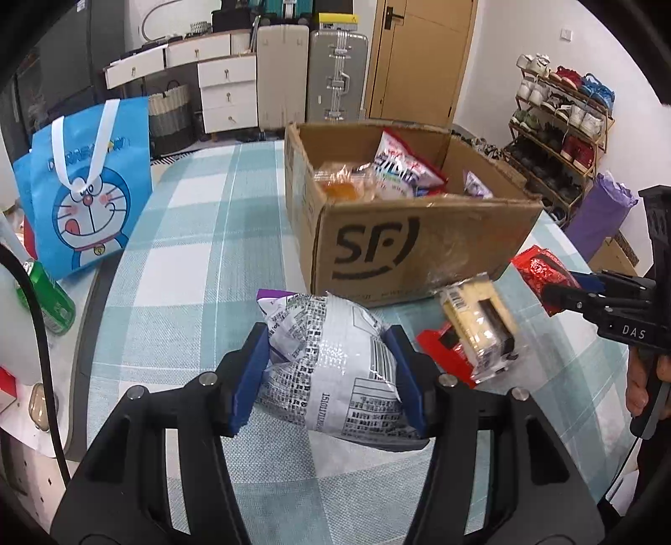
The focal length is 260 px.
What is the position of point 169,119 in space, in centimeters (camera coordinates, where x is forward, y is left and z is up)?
(151.8, 124.5, 112.7)

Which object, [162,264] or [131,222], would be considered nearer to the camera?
[162,264]

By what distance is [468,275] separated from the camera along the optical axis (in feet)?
0.842

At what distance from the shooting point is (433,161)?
0.353 meters

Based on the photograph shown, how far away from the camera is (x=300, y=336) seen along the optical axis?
104 mm

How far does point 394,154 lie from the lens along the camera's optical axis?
11.54 inches

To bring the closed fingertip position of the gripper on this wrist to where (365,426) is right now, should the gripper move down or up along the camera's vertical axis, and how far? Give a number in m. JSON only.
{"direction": "down", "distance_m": 0.029}

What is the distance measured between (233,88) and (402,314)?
1950 millimetres

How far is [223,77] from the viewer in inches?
54.39

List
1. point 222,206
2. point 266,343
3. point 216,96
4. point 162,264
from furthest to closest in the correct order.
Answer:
point 216,96 → point 222,206 → point 162,264 → point 266,343

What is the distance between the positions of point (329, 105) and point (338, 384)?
78.46 inches

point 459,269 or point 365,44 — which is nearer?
point 459,269

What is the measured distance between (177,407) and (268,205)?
13.78 inches

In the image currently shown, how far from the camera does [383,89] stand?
7.564 feet

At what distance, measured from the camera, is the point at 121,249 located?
41.8 cm

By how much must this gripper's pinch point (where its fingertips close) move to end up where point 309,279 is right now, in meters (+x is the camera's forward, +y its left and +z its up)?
(0.099, 0.016, 0.020)

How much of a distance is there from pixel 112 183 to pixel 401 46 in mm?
2866

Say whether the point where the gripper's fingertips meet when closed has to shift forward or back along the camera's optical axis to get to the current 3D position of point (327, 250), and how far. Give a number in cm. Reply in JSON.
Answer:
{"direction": "forward", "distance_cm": 5.4}

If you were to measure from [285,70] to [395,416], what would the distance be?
6.445 ft

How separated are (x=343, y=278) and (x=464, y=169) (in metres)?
0.257

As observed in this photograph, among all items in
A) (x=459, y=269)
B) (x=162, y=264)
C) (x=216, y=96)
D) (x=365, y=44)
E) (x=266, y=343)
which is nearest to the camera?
(x=266, y=343)

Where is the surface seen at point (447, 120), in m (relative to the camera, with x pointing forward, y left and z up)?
(2.681, -1.532, 1.820)

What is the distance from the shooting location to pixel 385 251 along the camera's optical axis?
19.8 centimetres

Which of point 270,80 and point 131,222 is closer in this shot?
point 131,222

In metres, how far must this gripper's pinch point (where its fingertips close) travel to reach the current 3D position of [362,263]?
0.085

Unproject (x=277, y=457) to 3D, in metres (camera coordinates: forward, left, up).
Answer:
(0.165, 0.041, -0.160)

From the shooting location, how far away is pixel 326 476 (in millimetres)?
157
